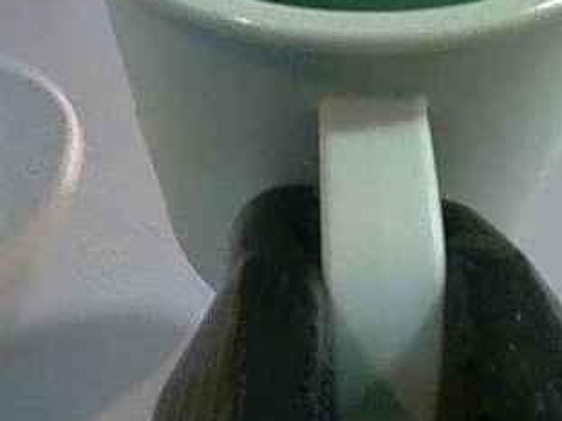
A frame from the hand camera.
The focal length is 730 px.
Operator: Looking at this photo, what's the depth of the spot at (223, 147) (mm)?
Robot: 96 millimetres
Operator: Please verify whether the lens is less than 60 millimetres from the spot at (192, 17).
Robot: nope
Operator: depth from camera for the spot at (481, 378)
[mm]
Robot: 62 millimetres
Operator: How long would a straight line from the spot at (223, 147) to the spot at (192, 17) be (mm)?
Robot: 24 millimetres
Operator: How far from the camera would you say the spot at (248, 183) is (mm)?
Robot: 101 millimetres
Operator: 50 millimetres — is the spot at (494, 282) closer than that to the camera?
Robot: nope
